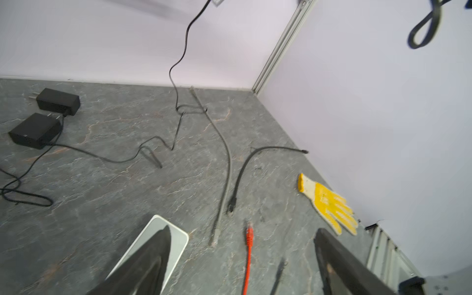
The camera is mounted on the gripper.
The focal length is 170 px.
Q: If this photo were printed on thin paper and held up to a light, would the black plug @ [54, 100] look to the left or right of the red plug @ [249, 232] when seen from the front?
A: Left.
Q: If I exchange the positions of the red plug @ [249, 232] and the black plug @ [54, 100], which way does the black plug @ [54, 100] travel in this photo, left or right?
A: Right.
